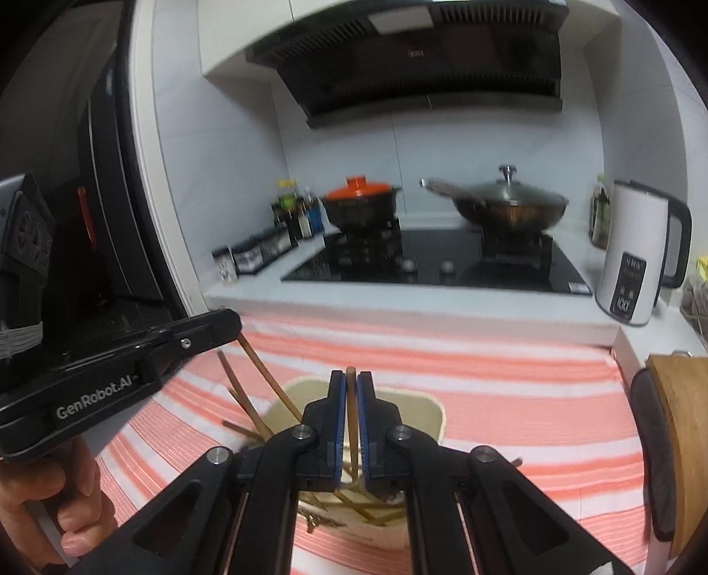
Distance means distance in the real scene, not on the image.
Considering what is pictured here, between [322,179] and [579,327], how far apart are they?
1.01 metres

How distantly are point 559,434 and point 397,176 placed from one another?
925 mm

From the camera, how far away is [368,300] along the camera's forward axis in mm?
541

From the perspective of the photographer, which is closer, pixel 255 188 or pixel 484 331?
pixel 484 331

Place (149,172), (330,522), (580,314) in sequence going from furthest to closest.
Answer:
(149,172)
(580,314)
(330,522)

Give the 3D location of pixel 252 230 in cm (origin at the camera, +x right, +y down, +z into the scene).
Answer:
(-34.6, -27.1, 90.3)

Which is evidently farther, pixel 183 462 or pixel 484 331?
pixel 484 331

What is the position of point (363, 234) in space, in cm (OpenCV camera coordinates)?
(3.9, -20.6, 76.0)

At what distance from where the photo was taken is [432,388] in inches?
14.90

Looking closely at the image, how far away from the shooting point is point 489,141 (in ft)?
2.29

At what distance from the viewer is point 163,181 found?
0.56 meters

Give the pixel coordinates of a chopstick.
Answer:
(351,411)

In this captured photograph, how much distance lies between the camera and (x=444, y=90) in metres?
0.59

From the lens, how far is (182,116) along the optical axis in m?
0.55

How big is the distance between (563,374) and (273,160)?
114.3cm

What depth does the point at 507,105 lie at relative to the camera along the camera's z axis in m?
0.60

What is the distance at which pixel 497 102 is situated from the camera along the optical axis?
605 millimetres

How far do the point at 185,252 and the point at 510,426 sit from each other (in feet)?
2.77
